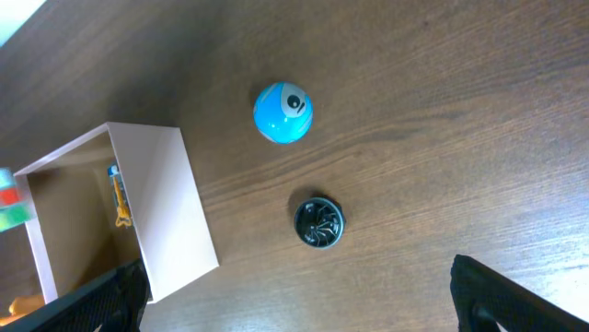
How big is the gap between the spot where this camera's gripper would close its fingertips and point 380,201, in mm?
226

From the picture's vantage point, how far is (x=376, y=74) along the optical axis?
29.8cm

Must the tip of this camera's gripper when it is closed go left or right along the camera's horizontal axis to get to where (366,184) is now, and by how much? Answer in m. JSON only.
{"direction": "right", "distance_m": 0.077}

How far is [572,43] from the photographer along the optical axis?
0.238 m

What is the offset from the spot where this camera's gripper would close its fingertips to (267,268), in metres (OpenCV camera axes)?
(-0.029, 0.089, 0.263)

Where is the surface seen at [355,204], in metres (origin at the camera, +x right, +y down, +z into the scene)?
(0.067, 0.041, 0.313)

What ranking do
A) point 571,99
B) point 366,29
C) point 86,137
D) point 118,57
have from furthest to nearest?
1. point 118,57
2. point 86,137
3. point 366,29
4. point 571,99

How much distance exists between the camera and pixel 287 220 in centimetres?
34.4

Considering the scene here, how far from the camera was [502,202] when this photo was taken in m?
0.262

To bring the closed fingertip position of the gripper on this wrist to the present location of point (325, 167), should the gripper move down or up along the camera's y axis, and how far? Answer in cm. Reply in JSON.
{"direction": "up", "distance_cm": 3.2}

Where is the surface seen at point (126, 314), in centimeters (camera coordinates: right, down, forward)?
(-4.8, 4.3, 8.6)

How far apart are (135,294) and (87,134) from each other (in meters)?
0.290

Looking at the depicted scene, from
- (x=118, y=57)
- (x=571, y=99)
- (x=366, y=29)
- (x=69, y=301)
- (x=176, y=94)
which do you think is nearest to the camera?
(x=69, y=301)

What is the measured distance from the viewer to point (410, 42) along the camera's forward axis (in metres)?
0.284

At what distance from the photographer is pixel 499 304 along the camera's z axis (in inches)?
2.77

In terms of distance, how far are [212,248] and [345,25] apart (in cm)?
30.9

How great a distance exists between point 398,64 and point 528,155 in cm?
13.9

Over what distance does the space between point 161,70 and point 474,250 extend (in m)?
0.425

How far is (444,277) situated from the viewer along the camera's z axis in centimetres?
28.3

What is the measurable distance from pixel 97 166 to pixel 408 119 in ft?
1.406

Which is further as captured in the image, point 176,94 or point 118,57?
point 118,57

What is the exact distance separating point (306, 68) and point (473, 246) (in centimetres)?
24.1

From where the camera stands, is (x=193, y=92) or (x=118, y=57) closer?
(x=193, y=92)

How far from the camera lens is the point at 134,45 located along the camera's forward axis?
42.4 cm

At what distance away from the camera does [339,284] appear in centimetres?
32.4

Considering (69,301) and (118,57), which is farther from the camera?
(118,57)

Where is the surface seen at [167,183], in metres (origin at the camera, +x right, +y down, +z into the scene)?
(-0.153, 0.022, 0.368)
